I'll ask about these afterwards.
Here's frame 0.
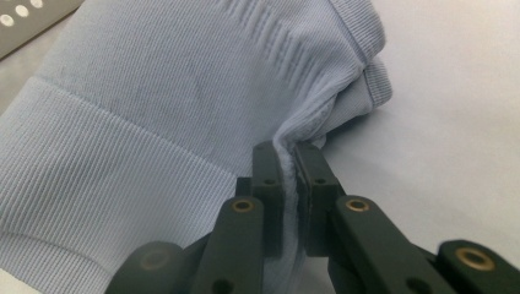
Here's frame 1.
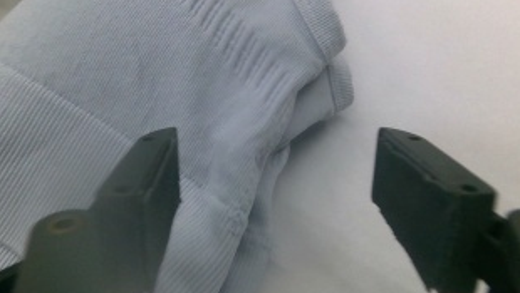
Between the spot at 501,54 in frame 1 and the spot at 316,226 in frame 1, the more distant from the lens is the spot at 501,54 in frame 1.
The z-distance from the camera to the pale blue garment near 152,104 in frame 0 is 4 in.
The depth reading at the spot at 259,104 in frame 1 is 5 in.
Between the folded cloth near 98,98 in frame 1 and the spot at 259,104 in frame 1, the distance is 2 in.
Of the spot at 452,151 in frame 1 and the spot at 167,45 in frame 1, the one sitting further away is the spot at 452,151 in frame 1.
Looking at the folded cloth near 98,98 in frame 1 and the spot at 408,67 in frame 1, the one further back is the spot at 408,67 in frame 1.
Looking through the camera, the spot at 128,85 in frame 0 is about 4 in away.
